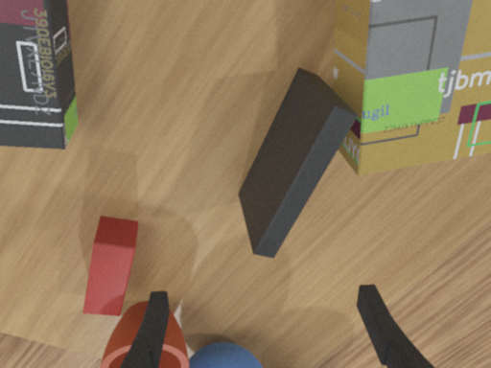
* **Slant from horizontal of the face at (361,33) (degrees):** 90
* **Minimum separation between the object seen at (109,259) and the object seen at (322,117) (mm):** 60
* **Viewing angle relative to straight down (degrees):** 34
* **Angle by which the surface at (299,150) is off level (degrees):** 90
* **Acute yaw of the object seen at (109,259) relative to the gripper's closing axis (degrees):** 72
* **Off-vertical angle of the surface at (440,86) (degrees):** 90
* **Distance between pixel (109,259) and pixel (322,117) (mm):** 133
